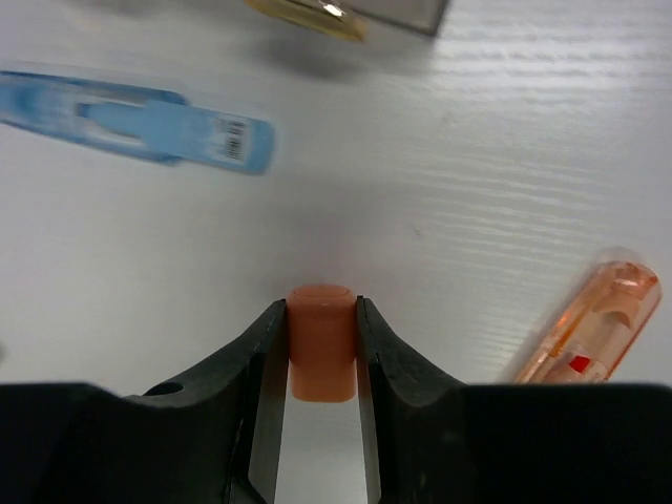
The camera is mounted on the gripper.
What's the depth to the point at x=108, y=38? A rough figure will do.
That's 159 millimetres.
Guess how far the point at x=403, y=239 is from the lens. A rough figure will do.
It's roughly 162 millimetres from the lens.
For the log: distance between the point at x=403, y=239 and the point at x=654, y=379? A rough figure will do.
It's about 113 millimetres.
Do you think the point at x=198, y=134 or the point at x=102, y=320 is closer to the camera?
The point at x=198, y=134, I think.
Depth estimate for the point at x=190, y=76, please. A rough figure will do.
158 millimetres or so.
